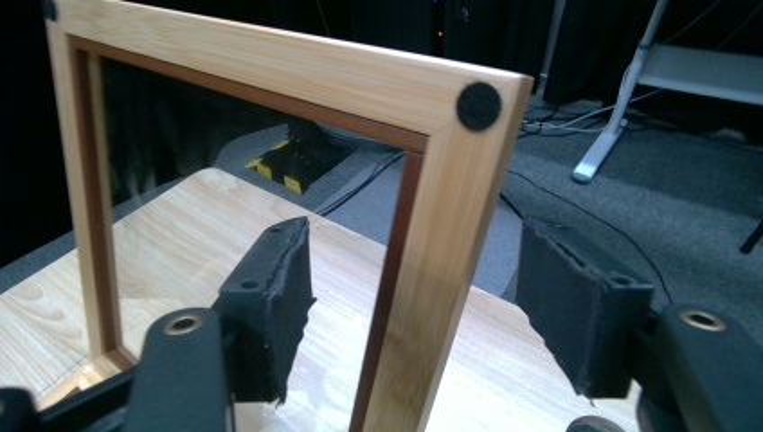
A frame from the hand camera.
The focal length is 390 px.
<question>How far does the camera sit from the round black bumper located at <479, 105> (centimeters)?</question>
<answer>Approx. 9.3 cm</answer>
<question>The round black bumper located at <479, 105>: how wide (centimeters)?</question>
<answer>Approx. 1.1 cm</answer>
